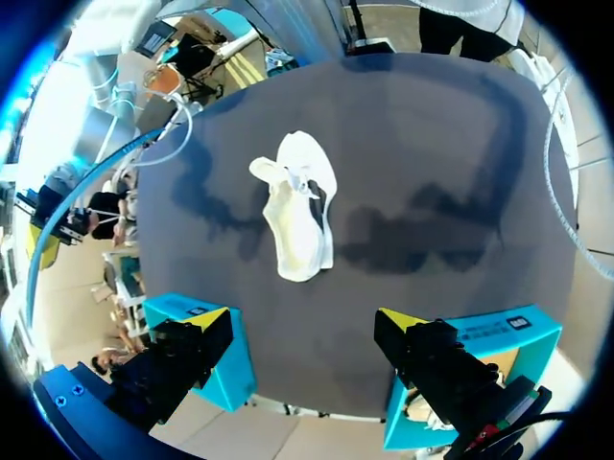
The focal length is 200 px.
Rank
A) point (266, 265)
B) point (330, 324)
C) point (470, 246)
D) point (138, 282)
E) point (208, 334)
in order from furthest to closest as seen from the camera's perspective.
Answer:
point (138, 282)
point (266, 265)
point (330, 324)
point (470, 246)
point (208, 334)

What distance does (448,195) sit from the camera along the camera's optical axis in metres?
0.32

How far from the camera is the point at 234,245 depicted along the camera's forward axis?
0.50 meters

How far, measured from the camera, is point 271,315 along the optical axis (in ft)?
1.53

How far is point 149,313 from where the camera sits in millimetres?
515

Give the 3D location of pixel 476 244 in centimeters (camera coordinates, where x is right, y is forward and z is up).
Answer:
(33.9, 29.7, -1.9)

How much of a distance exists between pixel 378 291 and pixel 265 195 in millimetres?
325

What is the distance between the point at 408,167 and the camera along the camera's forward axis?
34.3 cm

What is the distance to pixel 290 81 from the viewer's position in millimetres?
421

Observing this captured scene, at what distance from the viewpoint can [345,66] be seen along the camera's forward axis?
367 millimetres

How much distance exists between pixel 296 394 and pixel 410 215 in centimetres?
56.0

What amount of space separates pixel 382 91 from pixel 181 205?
663 millimetres

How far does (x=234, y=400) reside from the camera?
1.305 feet

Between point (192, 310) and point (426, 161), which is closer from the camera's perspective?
point (426, 161)

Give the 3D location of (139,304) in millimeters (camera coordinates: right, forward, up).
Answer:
(-1298, 1128, -543)

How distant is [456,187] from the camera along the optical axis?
12.15 inches

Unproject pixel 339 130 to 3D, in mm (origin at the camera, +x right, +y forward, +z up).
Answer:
(72, 388, 222)

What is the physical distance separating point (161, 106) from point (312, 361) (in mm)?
1718

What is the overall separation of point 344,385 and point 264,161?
1.732ft

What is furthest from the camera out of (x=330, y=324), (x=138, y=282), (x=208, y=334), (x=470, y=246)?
(x=138, y=282)

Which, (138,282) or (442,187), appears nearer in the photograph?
(442,187)

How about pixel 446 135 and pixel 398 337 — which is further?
pixel 446 135

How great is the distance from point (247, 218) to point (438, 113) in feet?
1.67
